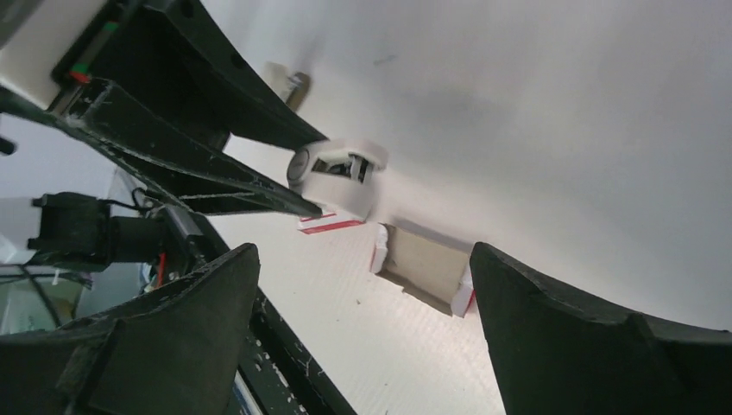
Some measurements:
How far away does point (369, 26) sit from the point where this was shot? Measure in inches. 12.4 in or so.
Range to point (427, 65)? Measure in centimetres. Maybe 27.1 cm.
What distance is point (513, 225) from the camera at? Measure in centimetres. The depth is 21.7 cm.
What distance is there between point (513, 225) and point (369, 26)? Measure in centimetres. About 21.0 cm, straight-line.
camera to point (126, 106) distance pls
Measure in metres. The depth is 0.150 m.
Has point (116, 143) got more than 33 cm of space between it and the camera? No
